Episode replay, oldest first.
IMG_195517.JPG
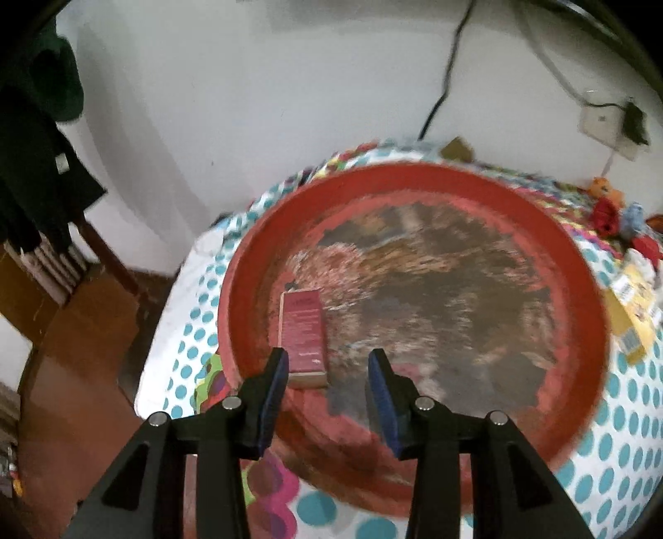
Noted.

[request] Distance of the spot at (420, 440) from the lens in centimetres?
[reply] The camera is 6.4 centimetres from the spot at (420, 440).
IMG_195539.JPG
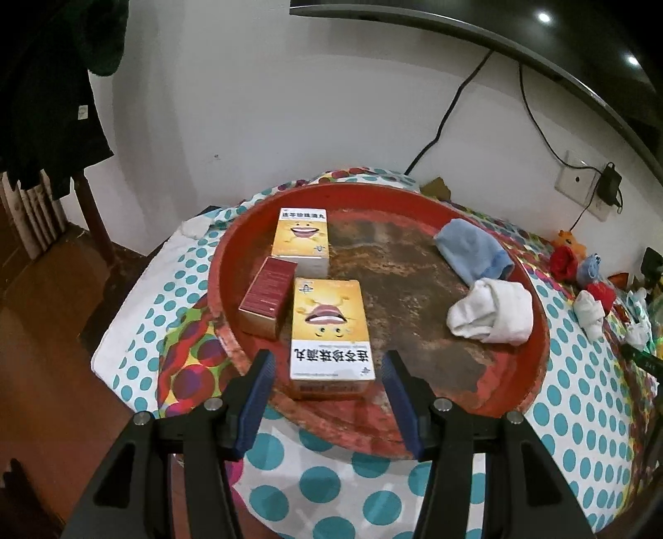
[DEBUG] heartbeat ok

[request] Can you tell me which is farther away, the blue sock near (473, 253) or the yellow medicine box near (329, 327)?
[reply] Looks like the blue sock.
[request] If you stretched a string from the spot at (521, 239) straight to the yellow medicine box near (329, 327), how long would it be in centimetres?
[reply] My estimate is 41.7 centimetres.
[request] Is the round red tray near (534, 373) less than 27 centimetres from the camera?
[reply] Yes.
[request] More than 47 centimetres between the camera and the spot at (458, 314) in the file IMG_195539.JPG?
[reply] No.
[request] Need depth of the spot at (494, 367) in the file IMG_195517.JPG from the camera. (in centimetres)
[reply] Its depth is about 14.5 centimetres.
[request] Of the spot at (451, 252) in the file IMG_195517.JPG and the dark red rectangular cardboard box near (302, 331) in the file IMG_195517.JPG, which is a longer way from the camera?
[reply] the spot at (451, 252) in the file IMG_195517.JPG
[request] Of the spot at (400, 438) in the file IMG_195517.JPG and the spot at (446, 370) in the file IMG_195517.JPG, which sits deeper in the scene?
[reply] I think the spot at (446, 370) in the file IMG_195517.JPG.
